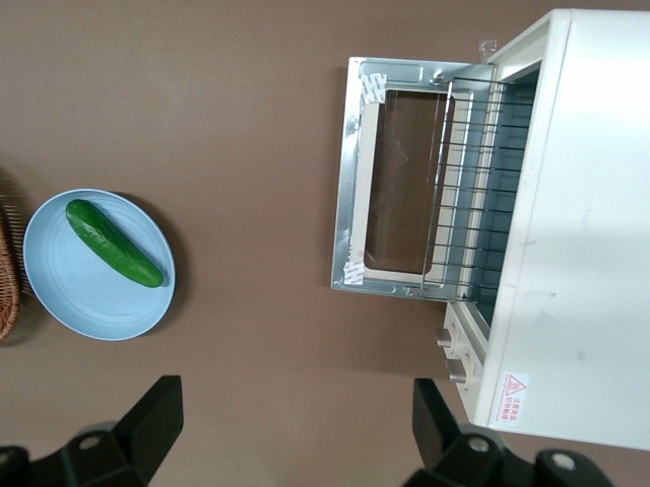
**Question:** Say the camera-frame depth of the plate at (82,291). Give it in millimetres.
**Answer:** Approximately 585 millimetres

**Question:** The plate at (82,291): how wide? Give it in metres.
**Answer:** Approximately 0.225 metres

